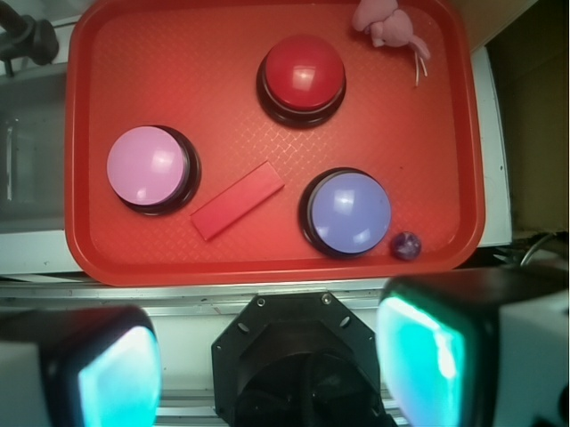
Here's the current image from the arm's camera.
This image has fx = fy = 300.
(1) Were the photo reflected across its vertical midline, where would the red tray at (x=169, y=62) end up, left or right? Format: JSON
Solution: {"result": "right"}
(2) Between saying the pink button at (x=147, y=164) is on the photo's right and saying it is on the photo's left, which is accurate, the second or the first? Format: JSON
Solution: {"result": "the second"}
